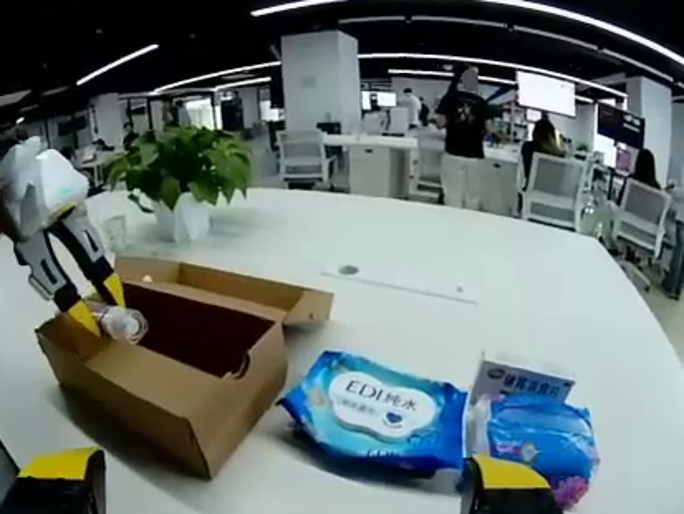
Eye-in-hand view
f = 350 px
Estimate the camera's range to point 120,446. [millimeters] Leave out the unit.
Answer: 271
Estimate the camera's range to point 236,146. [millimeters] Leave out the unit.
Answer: 824
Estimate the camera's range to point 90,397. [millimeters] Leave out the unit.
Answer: 292
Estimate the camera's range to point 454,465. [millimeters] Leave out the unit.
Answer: 250
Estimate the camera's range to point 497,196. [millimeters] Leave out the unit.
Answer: 2930
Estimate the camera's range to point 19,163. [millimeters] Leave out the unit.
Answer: 180
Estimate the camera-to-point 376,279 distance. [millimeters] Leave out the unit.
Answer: 637
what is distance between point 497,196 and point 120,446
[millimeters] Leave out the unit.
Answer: 3215
